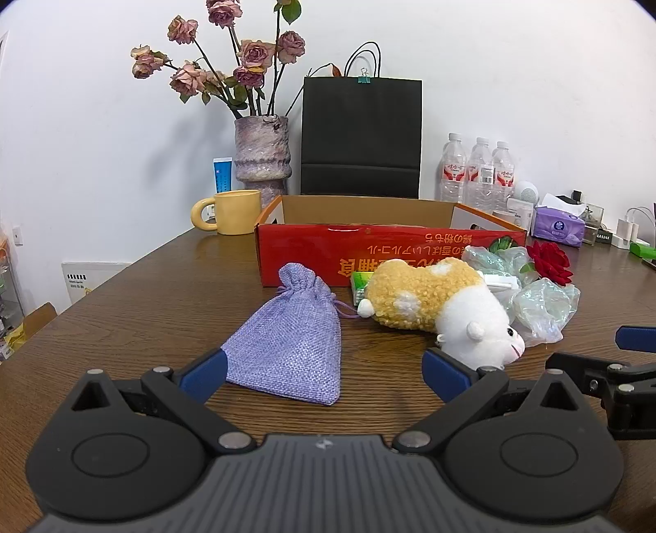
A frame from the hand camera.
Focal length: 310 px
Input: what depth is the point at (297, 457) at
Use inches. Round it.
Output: approximately 2 in
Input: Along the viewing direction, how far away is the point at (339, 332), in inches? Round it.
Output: approximately 9 in
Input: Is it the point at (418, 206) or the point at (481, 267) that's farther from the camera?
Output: the point at (418, 206)
